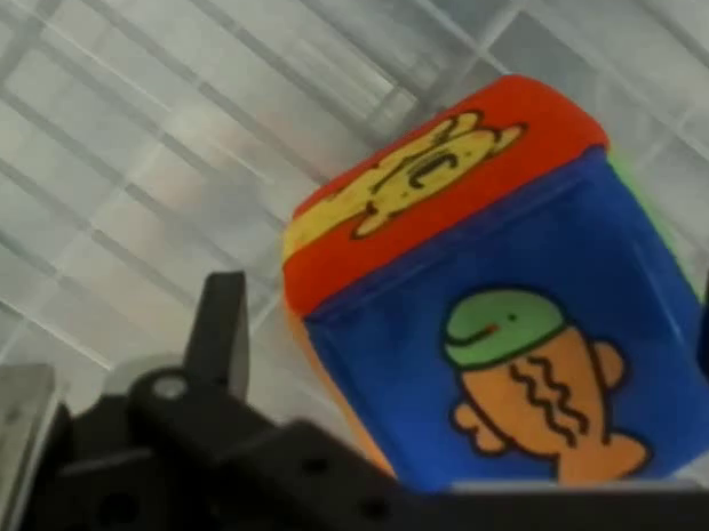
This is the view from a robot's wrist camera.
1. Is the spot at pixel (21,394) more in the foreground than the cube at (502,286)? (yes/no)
yes
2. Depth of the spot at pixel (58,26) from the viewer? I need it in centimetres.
23.1 centimetres
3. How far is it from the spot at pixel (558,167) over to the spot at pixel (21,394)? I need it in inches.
4.0 inches
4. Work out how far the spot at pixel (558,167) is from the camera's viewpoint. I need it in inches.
6.2 inches
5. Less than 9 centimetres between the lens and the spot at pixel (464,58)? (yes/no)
no
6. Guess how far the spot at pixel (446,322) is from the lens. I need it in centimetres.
16.5 centimetres
